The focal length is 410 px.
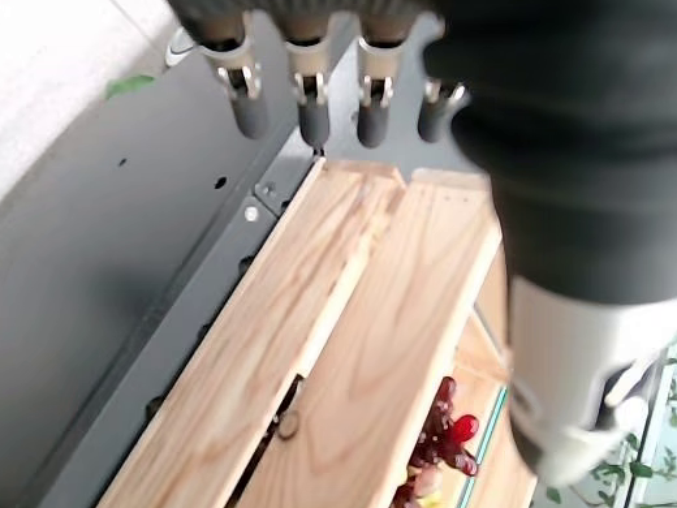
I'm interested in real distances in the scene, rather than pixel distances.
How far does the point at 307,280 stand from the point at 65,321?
0.567 feet

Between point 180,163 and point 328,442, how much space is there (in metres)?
0.255

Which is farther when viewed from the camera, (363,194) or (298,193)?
(298,193)

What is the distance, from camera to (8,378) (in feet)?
0.870

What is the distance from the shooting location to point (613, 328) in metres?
0.061

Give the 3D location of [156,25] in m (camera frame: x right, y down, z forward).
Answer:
(-0.281, -0.355, 0.665)

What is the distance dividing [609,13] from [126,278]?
0.909ft

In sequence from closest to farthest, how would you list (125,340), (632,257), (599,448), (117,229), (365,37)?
(632,257)
(599,448)
(365,37)
(125,340)
(117,229)

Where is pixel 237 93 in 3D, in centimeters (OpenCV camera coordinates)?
(-3.5, -5.5, 14.5)

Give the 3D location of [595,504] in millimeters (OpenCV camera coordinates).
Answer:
(432, 421, 659)

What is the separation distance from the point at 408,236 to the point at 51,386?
0.705ft

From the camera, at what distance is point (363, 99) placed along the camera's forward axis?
172 millimetres

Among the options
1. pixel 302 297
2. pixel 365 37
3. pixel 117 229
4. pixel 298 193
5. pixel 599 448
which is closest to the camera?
pixel 599 448

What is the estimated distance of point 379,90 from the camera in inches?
6.42

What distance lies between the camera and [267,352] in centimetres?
18.8

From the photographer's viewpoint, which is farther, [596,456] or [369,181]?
[369,181]

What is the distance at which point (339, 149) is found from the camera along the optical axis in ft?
0.978

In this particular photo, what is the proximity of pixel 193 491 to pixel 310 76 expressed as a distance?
16.3 centimetres

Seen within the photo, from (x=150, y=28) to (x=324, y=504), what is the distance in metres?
0.735

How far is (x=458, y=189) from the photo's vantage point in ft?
0.660

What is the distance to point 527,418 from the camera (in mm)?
80

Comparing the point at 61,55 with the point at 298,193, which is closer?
the point at 298,193

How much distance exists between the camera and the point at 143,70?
0.646 m
